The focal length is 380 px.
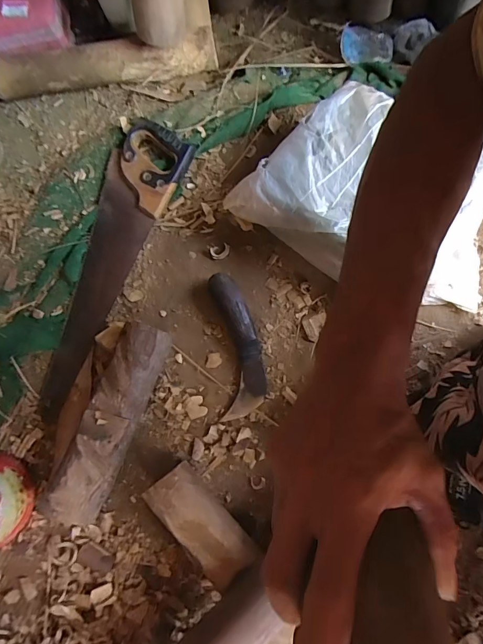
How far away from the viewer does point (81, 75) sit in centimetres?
66.6

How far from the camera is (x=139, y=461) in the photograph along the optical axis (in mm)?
552

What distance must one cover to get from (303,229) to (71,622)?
0.612 metres

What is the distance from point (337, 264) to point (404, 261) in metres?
0.320

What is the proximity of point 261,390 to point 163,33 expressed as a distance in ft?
2.011

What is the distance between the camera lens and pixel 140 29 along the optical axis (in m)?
0.681

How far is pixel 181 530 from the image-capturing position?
484 mm

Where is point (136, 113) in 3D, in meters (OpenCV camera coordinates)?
(-0.181, -0.368, 0.691)

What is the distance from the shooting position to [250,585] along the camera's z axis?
45.2cm

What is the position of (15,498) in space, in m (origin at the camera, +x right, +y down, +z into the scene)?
(-0.295, 0.234, 0.524)

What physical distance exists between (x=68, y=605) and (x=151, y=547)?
0.404ft

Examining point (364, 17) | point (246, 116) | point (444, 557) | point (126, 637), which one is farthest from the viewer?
point (364, 17)

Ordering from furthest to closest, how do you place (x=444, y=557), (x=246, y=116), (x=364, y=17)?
(x=364, y=17) → (x=246, y=116) → (x=444, y=557)

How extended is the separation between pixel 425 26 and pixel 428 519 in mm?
811

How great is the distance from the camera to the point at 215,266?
620mm

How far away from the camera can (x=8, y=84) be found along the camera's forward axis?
2.200 ft

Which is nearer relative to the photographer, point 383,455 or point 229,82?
point 383,455

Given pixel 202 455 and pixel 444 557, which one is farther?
pixel 202 455

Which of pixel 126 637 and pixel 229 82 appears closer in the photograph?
pixel 126 637

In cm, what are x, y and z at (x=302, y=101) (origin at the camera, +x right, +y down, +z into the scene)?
(11.1, -39.1, 66.6)

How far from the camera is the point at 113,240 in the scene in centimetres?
63.3

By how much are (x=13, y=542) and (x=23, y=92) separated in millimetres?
714

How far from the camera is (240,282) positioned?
61.2cm
